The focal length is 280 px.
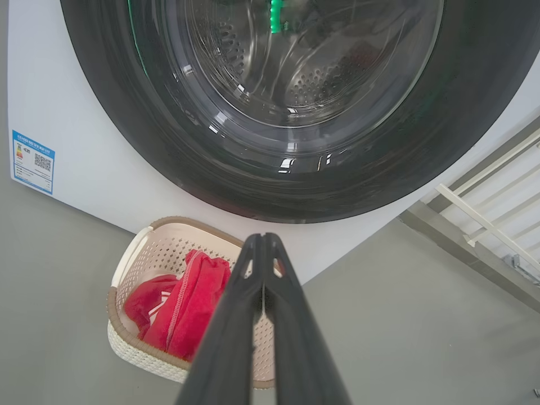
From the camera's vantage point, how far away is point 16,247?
39.3 cm

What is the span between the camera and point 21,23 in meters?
0.30

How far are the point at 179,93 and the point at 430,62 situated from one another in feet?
1.02

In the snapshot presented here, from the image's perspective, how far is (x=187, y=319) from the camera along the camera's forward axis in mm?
366

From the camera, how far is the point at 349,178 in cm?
40.4

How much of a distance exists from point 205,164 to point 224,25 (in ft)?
0.60

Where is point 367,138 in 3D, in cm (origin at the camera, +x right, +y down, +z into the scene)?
(13.5, -8.9, 38.3)

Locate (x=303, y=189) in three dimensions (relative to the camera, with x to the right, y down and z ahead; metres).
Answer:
(0.051, -0.020, 0.421)

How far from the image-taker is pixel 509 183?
1.39 m

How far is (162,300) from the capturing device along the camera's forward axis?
0.41m

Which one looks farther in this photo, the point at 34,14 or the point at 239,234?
the point at 239,234

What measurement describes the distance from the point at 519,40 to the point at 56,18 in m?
0.50

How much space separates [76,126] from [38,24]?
129mm

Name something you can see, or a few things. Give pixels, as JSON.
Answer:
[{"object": "basket", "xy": [149, 230]}, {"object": "white railing", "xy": [521, 224]}]

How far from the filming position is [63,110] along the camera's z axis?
37.3 cm

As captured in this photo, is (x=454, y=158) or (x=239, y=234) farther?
(x=239, y=234)

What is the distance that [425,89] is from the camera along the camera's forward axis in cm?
32.9
